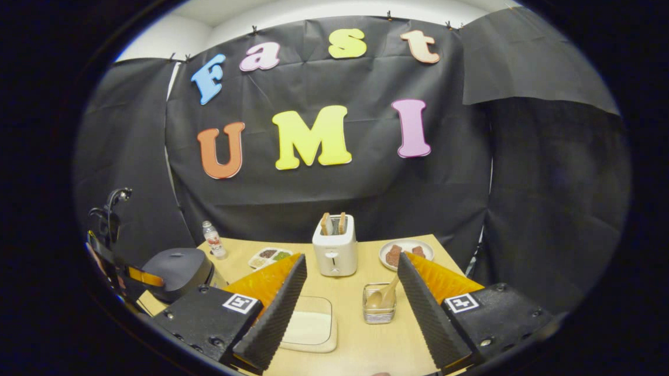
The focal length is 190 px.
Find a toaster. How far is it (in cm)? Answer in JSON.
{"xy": [335, 248], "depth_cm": 52.0}
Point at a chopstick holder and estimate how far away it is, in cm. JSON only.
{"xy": [378, 305], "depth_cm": 33.4}
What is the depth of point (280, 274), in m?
0.104
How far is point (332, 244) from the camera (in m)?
0.521
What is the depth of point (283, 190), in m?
0.864
